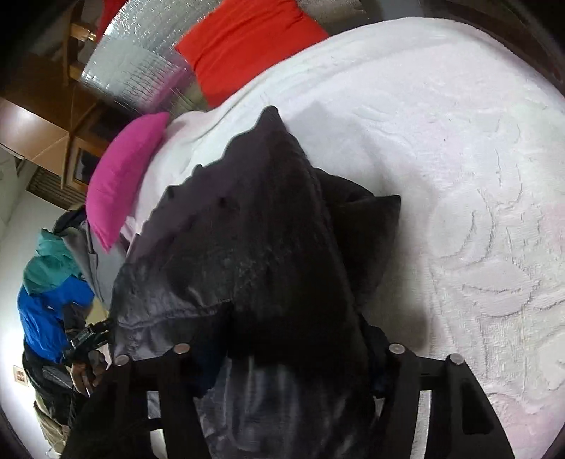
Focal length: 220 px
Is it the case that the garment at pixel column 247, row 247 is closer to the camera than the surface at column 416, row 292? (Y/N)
N
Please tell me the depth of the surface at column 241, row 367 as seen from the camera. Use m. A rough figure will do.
0.10 m
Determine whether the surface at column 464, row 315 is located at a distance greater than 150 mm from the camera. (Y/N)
N
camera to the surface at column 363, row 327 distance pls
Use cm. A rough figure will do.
9 cm
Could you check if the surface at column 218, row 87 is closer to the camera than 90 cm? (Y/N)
Y
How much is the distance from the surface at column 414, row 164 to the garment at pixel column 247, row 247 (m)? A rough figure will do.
0.14 m
